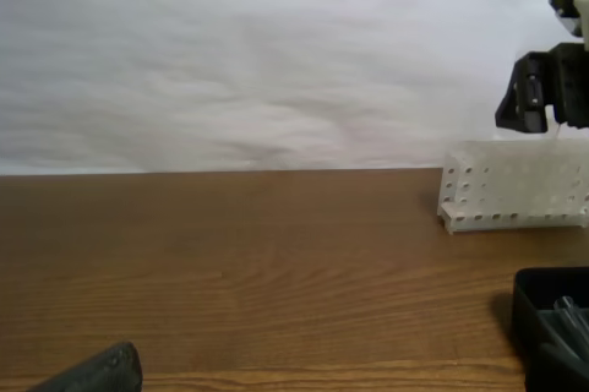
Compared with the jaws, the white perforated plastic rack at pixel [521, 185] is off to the right.
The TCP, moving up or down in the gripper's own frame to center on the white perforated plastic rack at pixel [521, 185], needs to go 8.9 cm down.
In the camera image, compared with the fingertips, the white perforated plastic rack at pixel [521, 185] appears higher.
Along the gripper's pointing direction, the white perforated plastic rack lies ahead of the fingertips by 36.0 cm.
